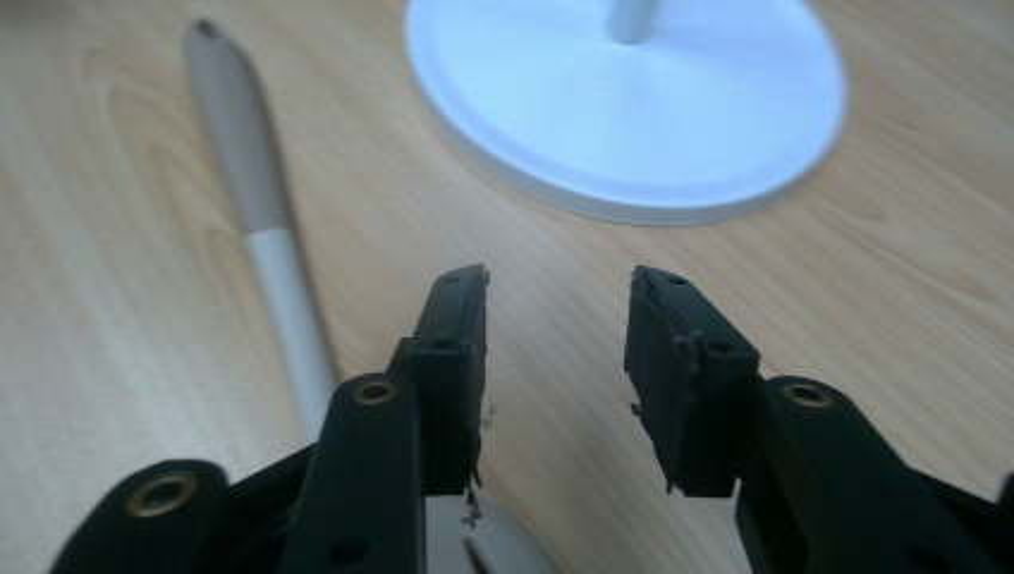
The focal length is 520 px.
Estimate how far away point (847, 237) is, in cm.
21.5
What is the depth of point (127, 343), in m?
0.169
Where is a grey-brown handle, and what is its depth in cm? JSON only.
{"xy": [223, 77], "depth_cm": 21.9}
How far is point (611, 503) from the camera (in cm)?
15.8
